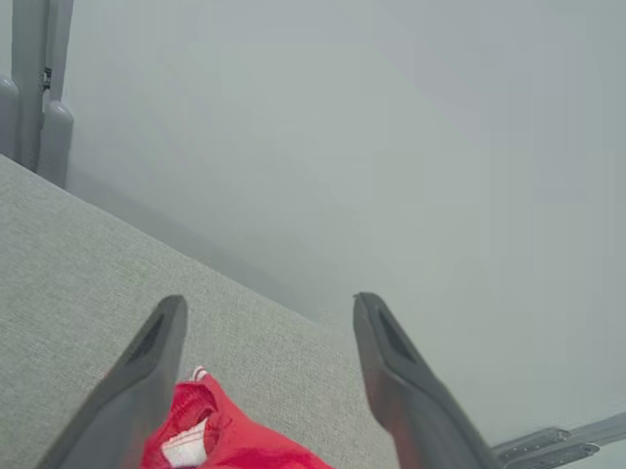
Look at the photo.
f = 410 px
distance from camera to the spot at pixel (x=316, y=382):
33.7 cm
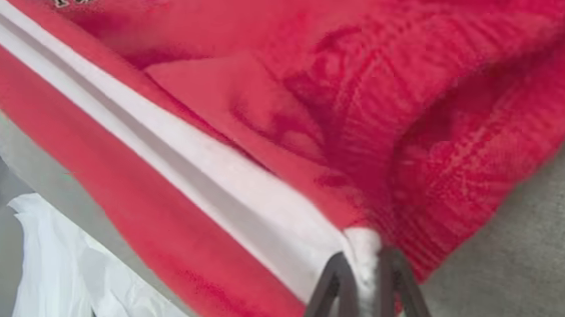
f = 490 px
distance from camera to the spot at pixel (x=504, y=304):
12.2 cm
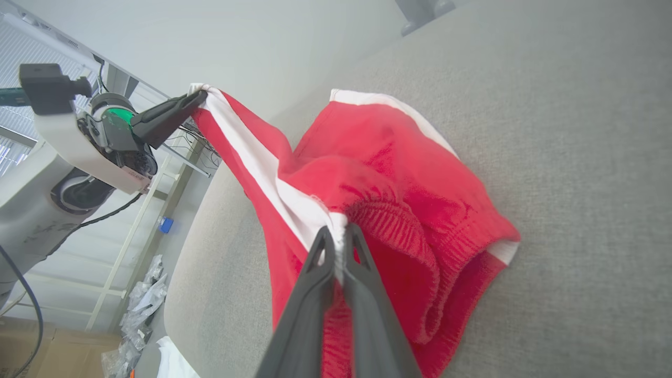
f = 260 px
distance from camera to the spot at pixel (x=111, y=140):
24.9 cm
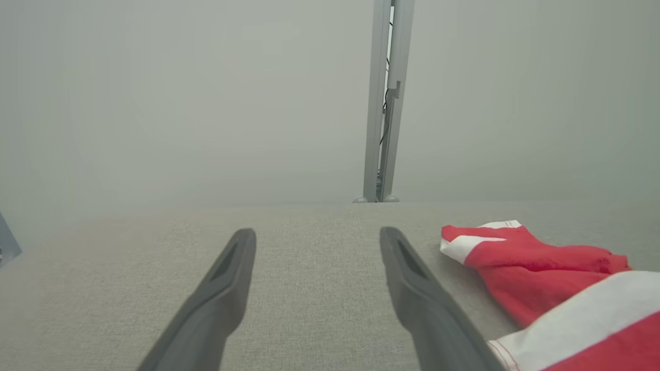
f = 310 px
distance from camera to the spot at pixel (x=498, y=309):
24.8 cm
